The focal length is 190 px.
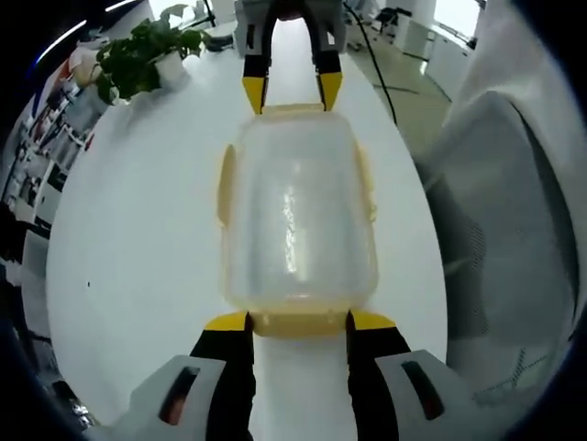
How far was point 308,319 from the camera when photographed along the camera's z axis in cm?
11.3

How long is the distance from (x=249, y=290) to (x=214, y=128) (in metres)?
0.271

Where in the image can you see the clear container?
(298, 217)

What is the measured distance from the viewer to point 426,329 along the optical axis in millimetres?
161

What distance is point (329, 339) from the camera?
0.169 meters

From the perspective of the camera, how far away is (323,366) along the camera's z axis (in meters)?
0.158

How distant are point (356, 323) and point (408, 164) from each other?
236mm

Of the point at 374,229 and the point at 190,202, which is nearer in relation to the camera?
the point at 374,229

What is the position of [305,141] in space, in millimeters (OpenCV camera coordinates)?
(9, -100, 228)

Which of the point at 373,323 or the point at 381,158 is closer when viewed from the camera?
the point at 373,323

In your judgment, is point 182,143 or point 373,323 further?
point 182,143

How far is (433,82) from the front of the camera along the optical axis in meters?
1.611

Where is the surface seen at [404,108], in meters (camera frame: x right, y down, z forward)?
(0.963, -1.025, 1.367)

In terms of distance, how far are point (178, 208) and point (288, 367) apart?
0.242 metres

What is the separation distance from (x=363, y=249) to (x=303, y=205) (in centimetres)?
7.7

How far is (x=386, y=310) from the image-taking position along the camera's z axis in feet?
0.574

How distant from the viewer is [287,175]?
0.213 metres

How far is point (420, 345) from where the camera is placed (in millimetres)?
154
